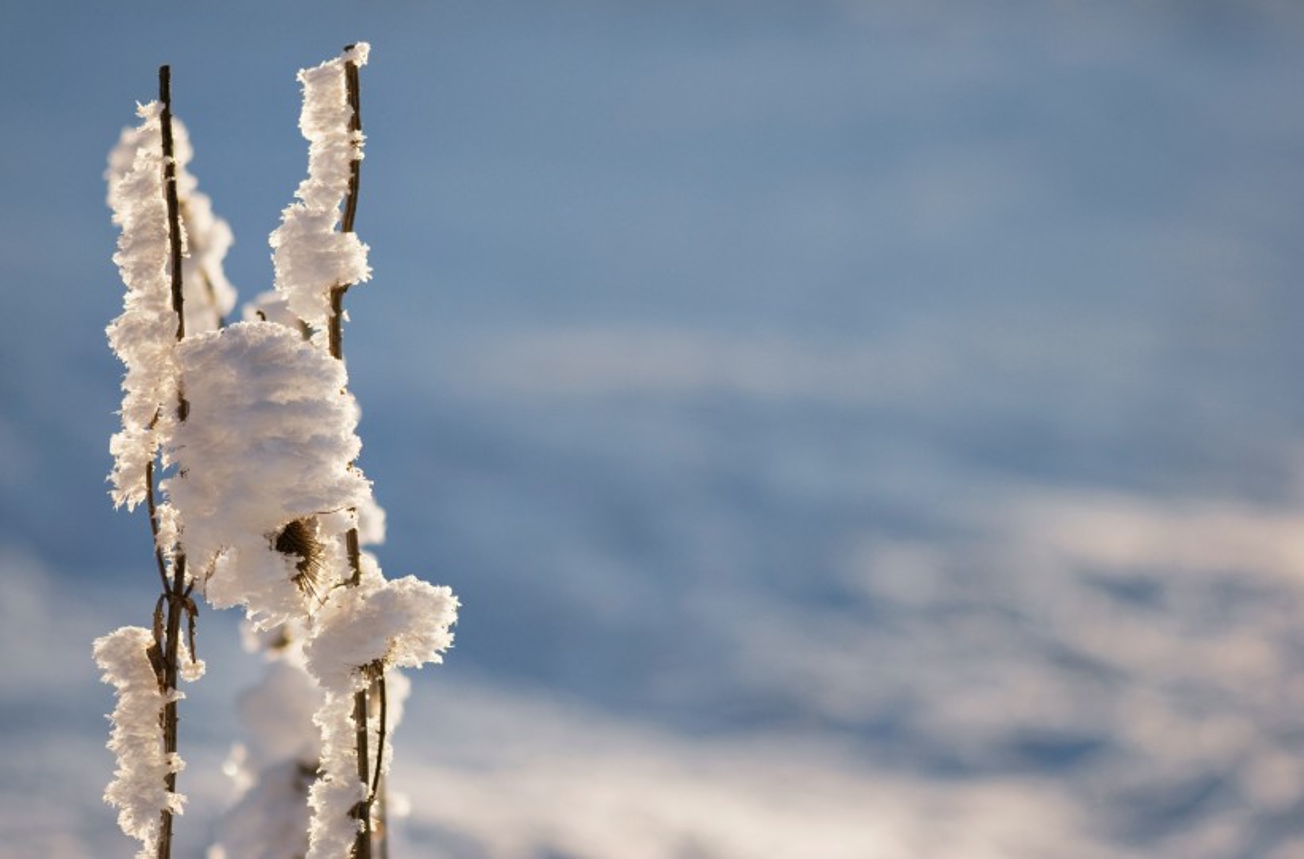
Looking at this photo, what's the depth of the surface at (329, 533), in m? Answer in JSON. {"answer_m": 0.370}
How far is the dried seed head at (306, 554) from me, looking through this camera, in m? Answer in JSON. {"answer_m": 0.374}
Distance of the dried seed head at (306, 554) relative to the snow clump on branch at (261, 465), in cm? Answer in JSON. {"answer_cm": 2.3}
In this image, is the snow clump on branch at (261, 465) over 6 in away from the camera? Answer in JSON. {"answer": true}
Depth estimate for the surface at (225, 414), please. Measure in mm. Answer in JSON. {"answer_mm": 365}
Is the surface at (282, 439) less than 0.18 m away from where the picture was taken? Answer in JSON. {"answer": false}
